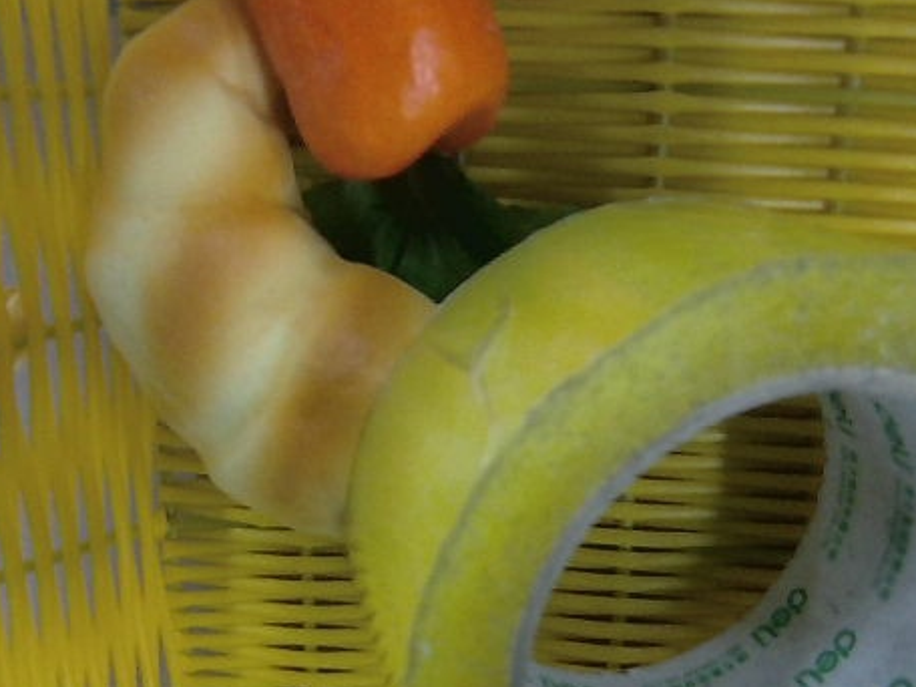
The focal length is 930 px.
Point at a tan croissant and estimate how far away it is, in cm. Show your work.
Location: (260, 342)
Edge pixels: (115, 70), (355, 455)
Size in the image = sqrt((355 - 115)**2 + (455 - 70)**2) = 454 px
True size ~ 8.1 cm
Distance from the camera = focal length * true size / size in the image = 930 * 8.1 / 454 = 16.6 cm
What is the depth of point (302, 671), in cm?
21.9
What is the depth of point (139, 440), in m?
0.20
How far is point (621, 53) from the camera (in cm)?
17.3
